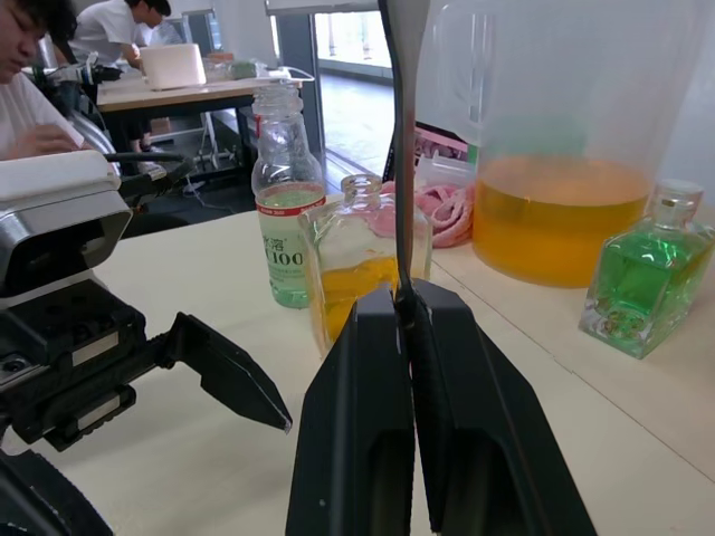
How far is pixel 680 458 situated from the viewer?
0.267 meters

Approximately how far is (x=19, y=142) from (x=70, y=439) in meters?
0.992

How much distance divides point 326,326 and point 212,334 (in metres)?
0.134

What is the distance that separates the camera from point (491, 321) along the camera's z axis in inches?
15.46

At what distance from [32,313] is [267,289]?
289mm

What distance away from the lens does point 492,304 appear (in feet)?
1.361

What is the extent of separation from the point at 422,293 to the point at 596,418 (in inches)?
10.96

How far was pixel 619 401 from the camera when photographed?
0.308m

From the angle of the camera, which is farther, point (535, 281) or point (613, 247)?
point (535, 281)

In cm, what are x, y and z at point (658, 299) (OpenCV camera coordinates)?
(22.6, 2.5, 32.4)

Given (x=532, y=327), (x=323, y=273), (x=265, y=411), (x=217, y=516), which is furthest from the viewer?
(x=532, y=327)

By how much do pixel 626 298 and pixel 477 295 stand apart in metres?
0.129

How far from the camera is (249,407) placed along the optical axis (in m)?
0.198

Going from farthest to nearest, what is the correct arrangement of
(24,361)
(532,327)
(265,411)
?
1. (532,327)
2. (265,411)
3. (24,361)

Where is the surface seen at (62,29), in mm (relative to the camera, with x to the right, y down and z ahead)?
(-619, -500, 914)

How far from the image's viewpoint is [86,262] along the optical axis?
0.176 metres

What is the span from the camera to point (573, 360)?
345 mm

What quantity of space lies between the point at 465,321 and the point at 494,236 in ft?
1.332

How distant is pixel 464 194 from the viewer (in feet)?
1.660

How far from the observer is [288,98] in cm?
34.7

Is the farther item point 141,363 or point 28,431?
point 141,363

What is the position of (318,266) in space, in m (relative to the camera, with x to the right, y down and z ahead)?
(-0.027, 0.000, 0.315)

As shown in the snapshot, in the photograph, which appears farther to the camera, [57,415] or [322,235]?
[322,235]
